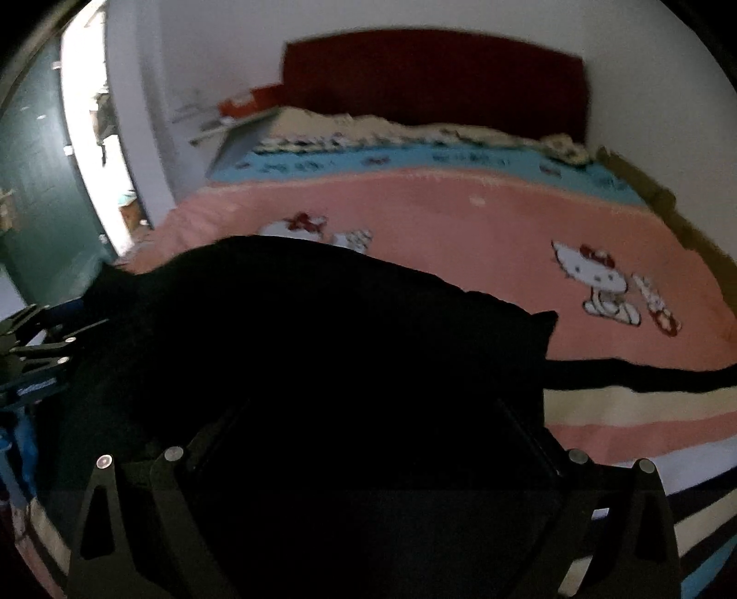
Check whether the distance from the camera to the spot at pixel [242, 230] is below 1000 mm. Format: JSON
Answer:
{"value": true}
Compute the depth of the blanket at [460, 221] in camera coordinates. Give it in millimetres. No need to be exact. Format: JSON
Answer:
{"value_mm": 470}
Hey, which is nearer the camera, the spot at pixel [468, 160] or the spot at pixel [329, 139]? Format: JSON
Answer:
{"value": "spot at pixel [468, 160]"}
